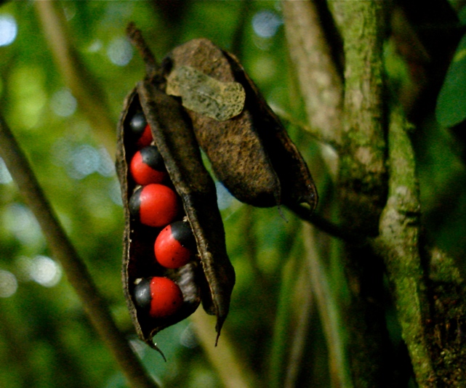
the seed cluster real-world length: 0.028 m
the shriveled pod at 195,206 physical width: 0.013 m
